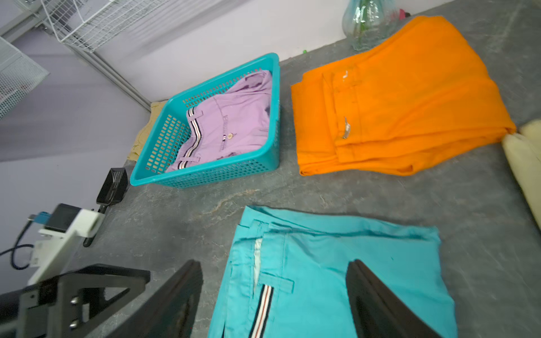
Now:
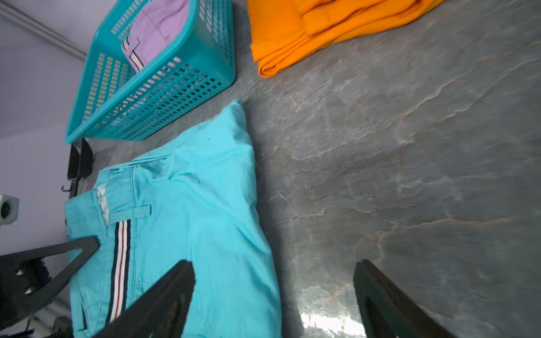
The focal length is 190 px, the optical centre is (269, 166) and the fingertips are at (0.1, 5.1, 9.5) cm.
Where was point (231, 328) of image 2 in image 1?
out of view
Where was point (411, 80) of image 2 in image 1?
[404, 213]
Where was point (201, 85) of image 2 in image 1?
[254, 168]
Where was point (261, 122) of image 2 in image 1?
[295, 207]
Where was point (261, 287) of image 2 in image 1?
out of view
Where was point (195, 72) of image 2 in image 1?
[255, 163]
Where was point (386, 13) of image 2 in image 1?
[391, 167]
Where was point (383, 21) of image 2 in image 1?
[389, 170]
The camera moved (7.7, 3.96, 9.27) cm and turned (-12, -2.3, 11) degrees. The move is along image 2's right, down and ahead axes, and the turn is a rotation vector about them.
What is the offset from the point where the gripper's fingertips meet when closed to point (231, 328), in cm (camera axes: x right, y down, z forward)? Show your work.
In image 1: out of view, so can't triangulate
Depth by eye ≈ 17.0 cm
Right of the camera ≈ -3.4 cm
Down from the camera ≈ 13.5 cm
Offset = (right, down, depth) − fingertips = (-3.4, 13.5, 17.0) − (0.1, 5.1, 9.5) = (-3.5, 8.4, 7.5) cm
Between the fingers? no
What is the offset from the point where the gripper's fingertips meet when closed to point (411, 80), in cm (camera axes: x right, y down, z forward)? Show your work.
In image 1: (404, 213)
Lens distortion: small, but non-square pixels can throw off triangulation
Depth by eye ≈ 17.1 cm
Right of the camera ≈ 12.8 cm
Down from the camera ≈ -7.3 cm
Offset = (right, down, depth) − fingertips = (12.8, -7.3, 17.1) − (0.1, 5.1, 9.5) = (12.7, -12.4, 7.6) cm
Between the fingers? no
